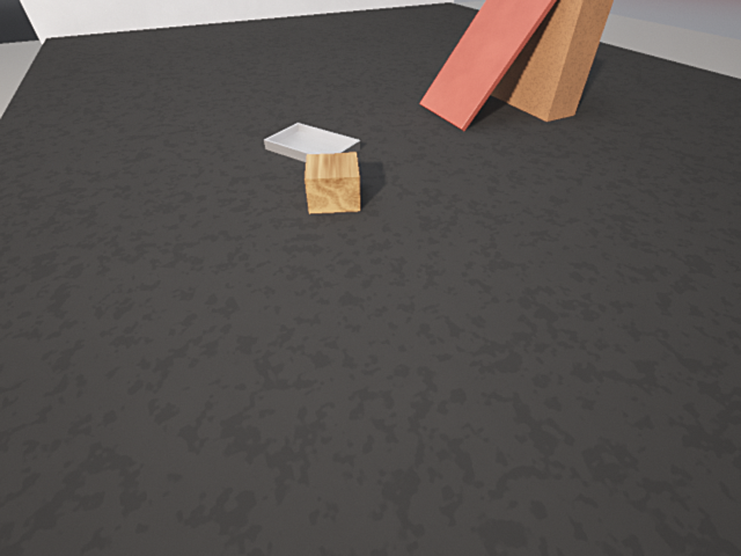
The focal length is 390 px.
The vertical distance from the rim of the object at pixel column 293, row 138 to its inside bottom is 0.8 centimetres.
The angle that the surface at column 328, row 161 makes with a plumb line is 90°.
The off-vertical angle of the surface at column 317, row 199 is 0°.
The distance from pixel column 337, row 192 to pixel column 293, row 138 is 15.3 centimetres.
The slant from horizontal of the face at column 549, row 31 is 90°.
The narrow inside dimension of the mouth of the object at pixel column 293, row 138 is 4.9 centimetres.
